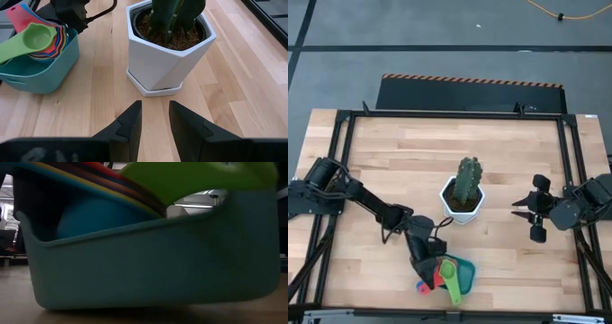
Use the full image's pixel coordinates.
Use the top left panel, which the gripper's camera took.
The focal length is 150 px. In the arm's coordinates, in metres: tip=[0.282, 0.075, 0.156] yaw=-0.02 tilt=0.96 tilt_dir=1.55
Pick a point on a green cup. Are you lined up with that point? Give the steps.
Green cup: pixel (37, 34)
Going straight down, the gripper lands at: (148, 146)
Gap right in the image ≈ -0.198 m
Gap up in the image ≈ 0.162 m
Image right, in the arm's axes = (cos(yaw), sin(yaw)) = (cos(-0.02), sin(-0.02)) = (1.000, -0.020)
Image up, in the arm's axes = (-sin(yaw), cos(yaw)) = (0.020, 1.000)
Move = gap right × image right + gap up × image up = -0.198 × (1.000, -0.020) + 0.162 × (0.020, 1.000) = (-0.195, 0.166) m
Goal = tip + move = (0.282, 0.075) + (-0.195, 0.166) = (0.087, 0.241) m
Length of the move = √((-0.195)² + 0.166²) = 0.256 m
Lined up (within 0.02 m)? 0.256 ≥ 0.02, so no
